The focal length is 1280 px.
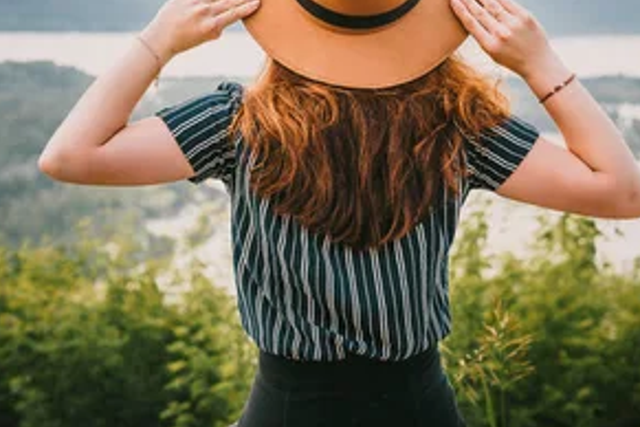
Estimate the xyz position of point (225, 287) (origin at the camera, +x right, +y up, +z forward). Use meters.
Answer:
(-0.37, -0.29, 5.02)

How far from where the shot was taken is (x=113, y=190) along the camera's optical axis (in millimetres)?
6111

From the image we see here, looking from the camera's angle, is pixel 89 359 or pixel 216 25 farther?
pixel 89 359

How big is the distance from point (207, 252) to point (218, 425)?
95 centimetres

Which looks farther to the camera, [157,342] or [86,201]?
[86,201]

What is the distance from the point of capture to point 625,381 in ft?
15.2

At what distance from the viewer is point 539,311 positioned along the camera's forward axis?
466cm

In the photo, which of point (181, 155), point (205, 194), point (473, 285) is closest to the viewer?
point (181, 155)

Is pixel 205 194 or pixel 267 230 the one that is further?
pixel 205 194

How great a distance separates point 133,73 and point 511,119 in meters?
0.64

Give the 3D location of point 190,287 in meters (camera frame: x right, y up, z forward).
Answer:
(-0.52, -0.29, 5.12)

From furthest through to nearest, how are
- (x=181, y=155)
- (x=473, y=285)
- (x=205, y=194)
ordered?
(x=205, y=194) → (x=473, y=285) → (x=181, y=155)

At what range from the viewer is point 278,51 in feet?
6.86

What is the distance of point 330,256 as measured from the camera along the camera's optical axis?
2144 mm

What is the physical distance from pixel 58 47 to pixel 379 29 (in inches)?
186

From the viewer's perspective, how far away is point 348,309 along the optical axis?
2.15 m

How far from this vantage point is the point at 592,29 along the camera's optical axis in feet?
20.2

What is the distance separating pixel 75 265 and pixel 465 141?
3768 millimetres

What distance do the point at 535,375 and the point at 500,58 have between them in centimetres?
259

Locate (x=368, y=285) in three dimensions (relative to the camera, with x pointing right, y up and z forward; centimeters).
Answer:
(8, -12, 216)

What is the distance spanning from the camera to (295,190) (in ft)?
6.85

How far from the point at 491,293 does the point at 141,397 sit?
1.51 meters

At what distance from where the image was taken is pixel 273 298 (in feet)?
7.19
